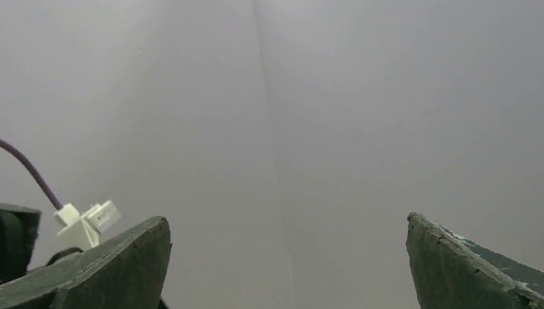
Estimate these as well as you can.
Which one is closer to the lens, the spot at pixel (435, 37) or the spot at pixel (174, 245), in this image?
the spot at pixel (435, 37)
Looking at this photo, what's the depth of the spot at pixel (159, 286)?
0.128m
Has the spot at pixel (280, 166) got more than 0.5m of space between it and the camera? Return a boolean.
true
As seen in the photo, which lies farther from the camera: the spot at pixel (233, 88) or the spot at pixel (32, 122)?
the spot at pixel (233, 88)
Estimate the distance between the camera and the spot at pixel (380, 161).
0.746m
how far between the spot at pixel (380, 161) and the spot at pixel (280, 166)
0.280m
